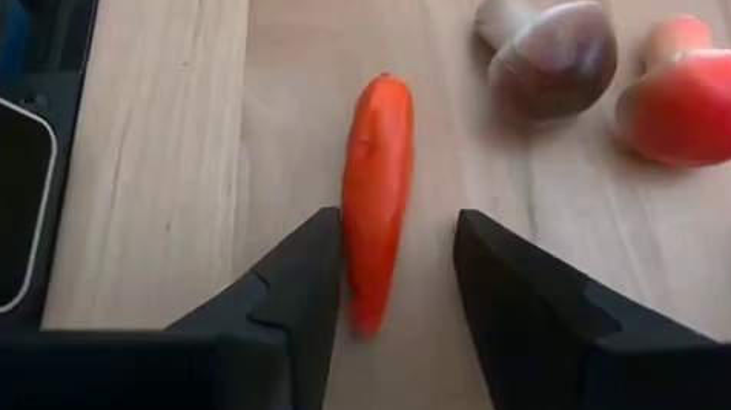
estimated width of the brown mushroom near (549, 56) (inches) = 0.9
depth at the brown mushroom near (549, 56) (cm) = 9.3
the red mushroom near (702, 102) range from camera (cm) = 8.9
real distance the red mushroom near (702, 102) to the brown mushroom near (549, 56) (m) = 0.028
